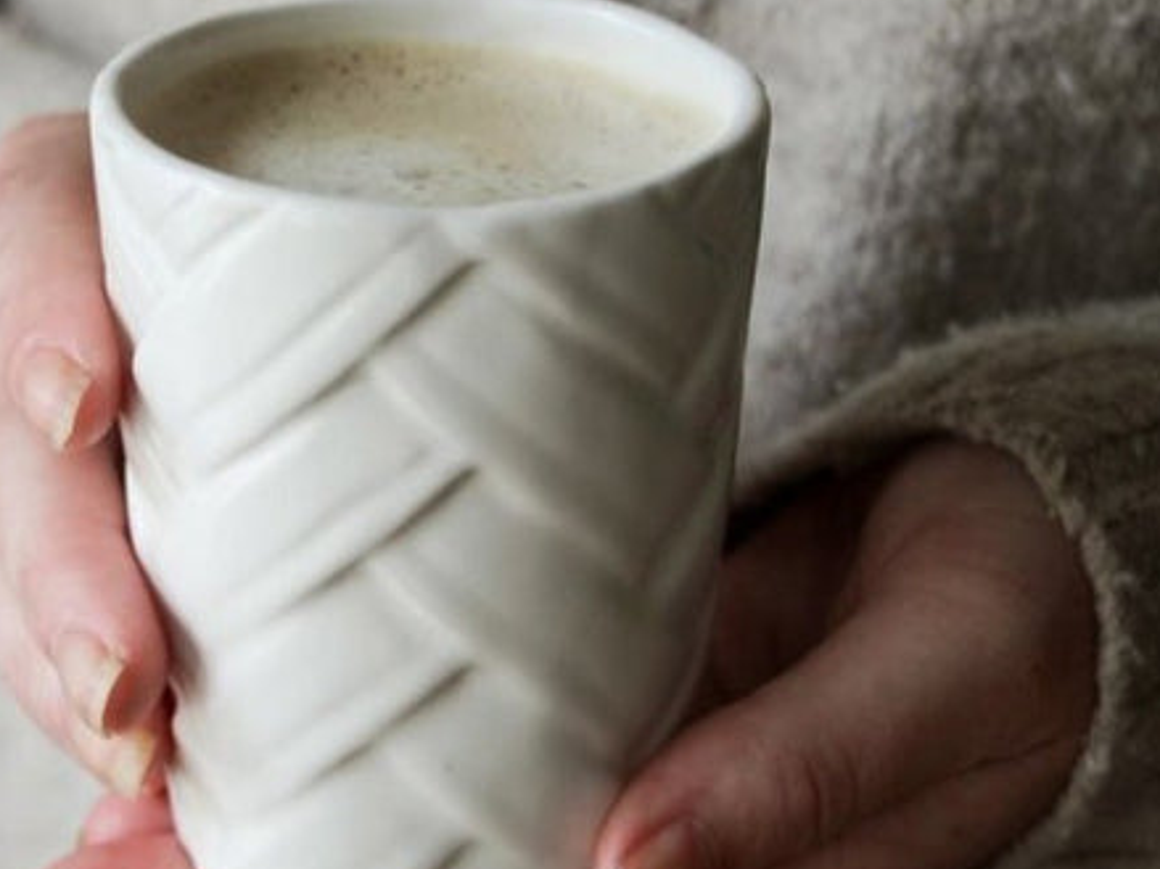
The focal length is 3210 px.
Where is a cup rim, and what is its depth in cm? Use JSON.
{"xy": [434, 6], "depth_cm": 41.1}
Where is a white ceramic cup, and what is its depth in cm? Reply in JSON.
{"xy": [426, 479], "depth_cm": 36.9}
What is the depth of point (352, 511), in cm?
37.2
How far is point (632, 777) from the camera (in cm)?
40.7
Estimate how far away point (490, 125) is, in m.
0.407
